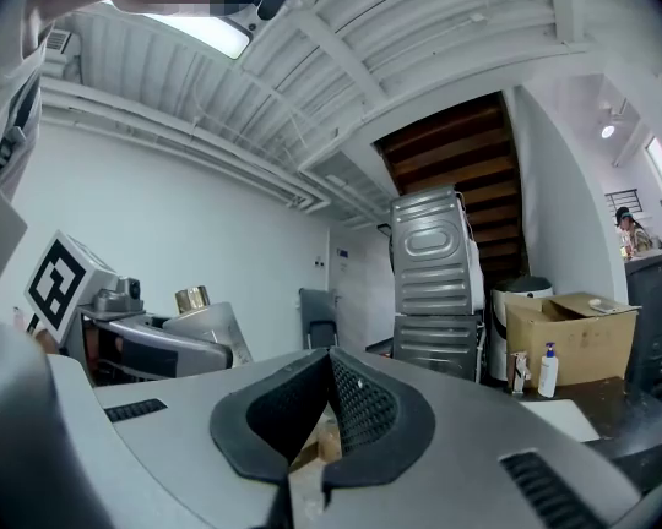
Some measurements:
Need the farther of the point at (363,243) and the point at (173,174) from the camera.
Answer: point at (363,243)
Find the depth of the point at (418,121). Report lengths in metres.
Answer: 1.37
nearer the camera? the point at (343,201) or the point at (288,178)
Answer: point at (288,178)
